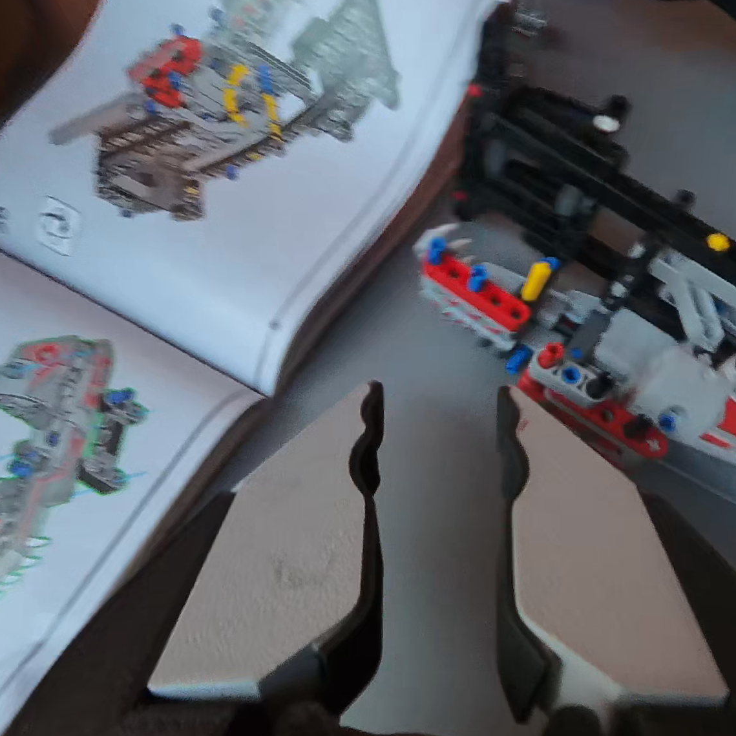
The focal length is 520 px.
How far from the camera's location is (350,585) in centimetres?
7.4

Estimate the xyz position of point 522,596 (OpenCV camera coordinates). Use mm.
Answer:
(22, 33, 68)

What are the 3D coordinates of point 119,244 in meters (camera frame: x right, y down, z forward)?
(-0.081, -0.039, 0.199)

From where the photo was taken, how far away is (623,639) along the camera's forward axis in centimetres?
6.0

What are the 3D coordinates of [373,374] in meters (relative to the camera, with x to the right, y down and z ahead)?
(0.004, 0.004, 0.197)

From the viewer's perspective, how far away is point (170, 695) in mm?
62

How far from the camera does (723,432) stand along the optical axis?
0.135 metres

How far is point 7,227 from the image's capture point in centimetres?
21.0

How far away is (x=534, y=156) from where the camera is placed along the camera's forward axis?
16.6 centimetres

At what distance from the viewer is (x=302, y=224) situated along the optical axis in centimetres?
19.5

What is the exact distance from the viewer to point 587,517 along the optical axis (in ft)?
0.265

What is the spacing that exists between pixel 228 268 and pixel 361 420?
0.097 meters

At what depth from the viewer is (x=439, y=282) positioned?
0.176 m
